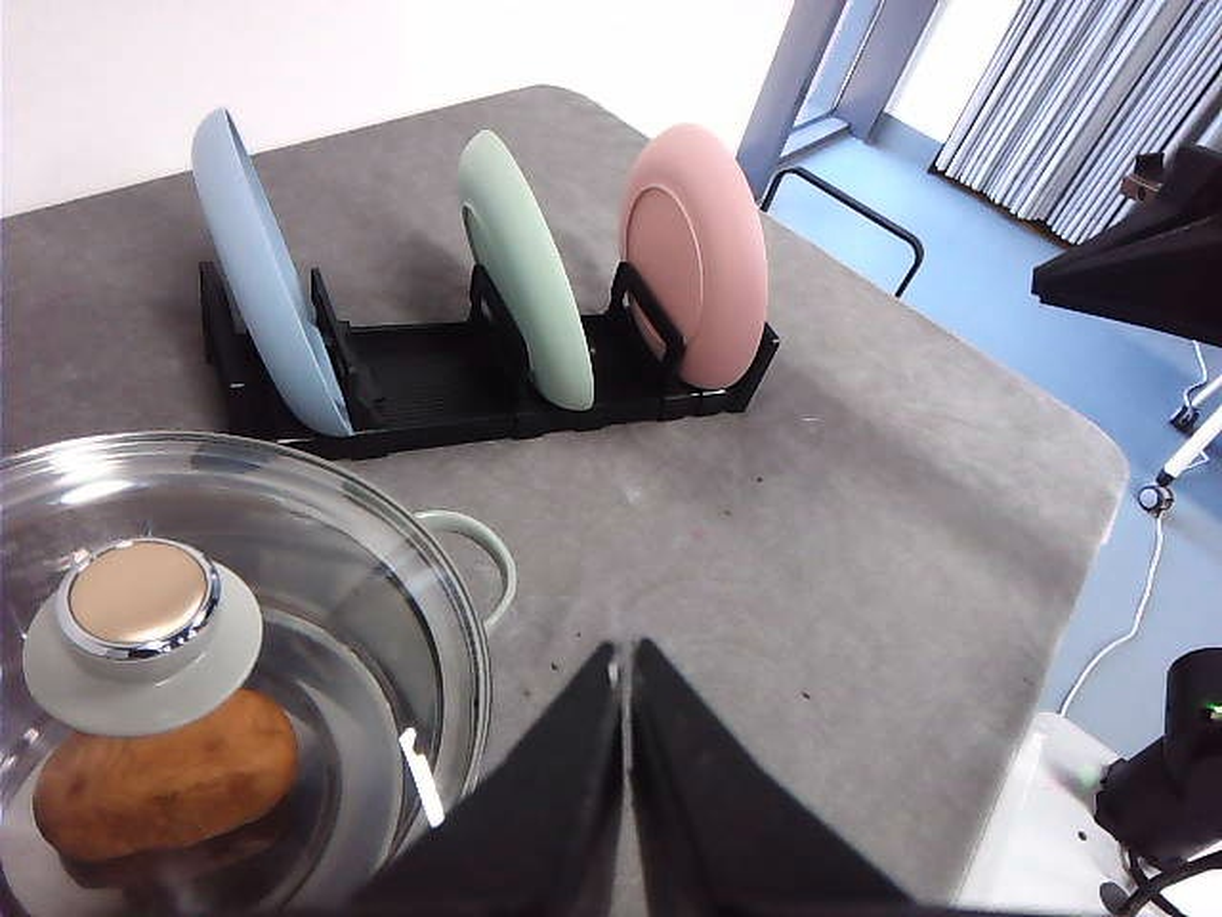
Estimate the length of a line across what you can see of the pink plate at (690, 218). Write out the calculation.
Real span ≈ 17.9 cm
Opposite edges: (648, 146), (753, 359)
Apparent span = √((753 - 648)² + (359 - 146)²) = 237 px
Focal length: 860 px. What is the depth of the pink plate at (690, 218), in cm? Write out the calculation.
Depth = focal length × real span / apparent span = 860 × 17.9 / 237 = 65.0 cm
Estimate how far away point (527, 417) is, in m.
0.644
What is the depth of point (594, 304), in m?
0.810
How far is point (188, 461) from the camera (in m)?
0.387
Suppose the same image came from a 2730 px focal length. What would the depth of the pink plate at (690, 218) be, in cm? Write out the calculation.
Depth = focal length × real span / apparent span = 2730 × 17.9 / 237 = 206.2 cm
